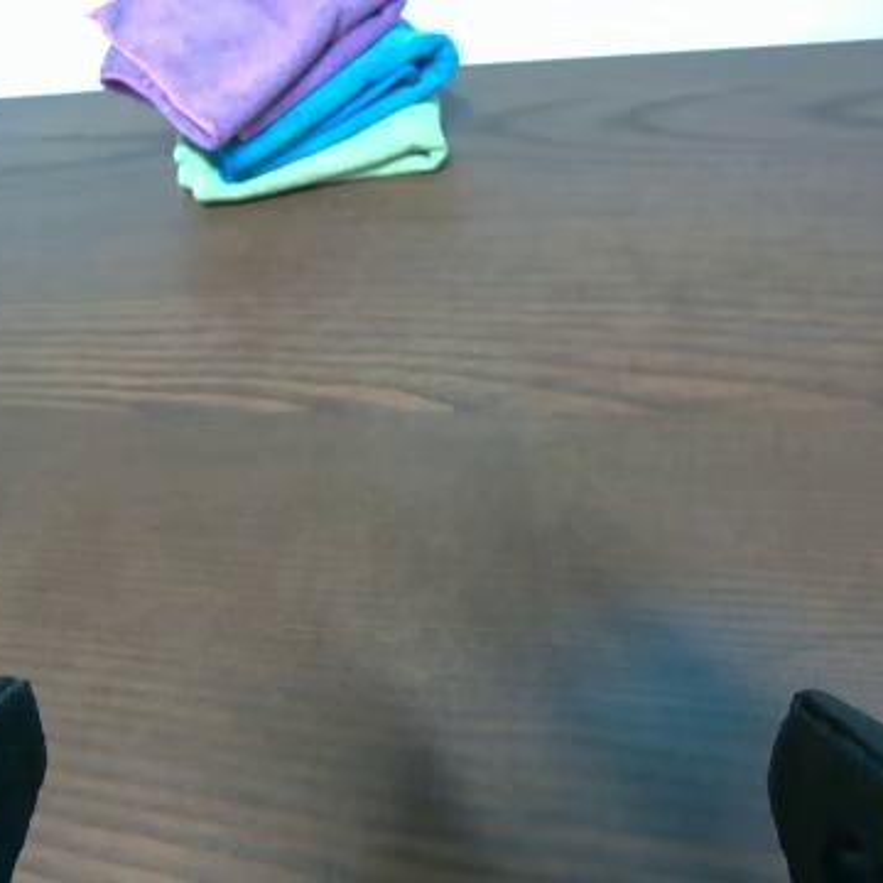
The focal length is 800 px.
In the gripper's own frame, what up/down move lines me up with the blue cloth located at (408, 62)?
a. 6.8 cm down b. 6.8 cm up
b.
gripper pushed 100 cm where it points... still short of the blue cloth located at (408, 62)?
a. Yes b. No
b.
